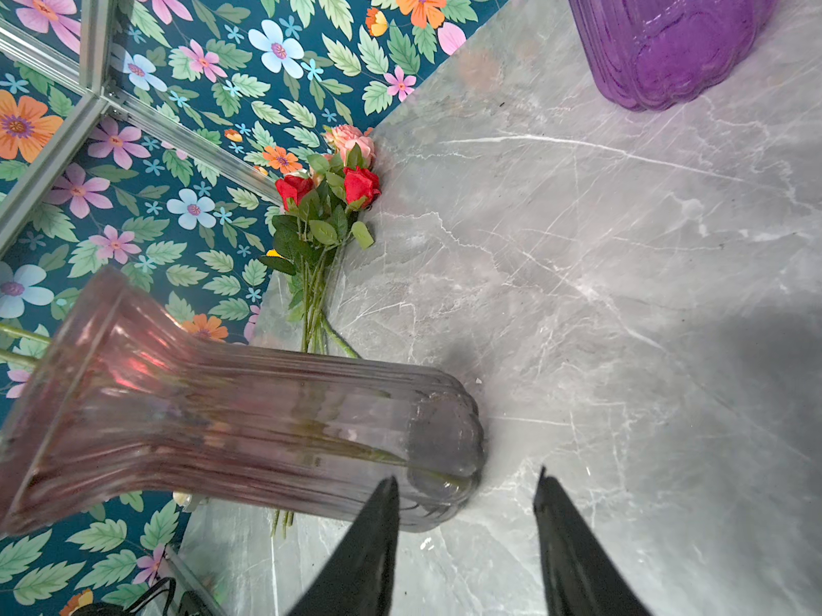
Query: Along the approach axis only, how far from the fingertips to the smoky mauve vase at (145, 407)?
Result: 34 millimetres forward.
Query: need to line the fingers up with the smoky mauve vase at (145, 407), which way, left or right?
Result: Easy: left.
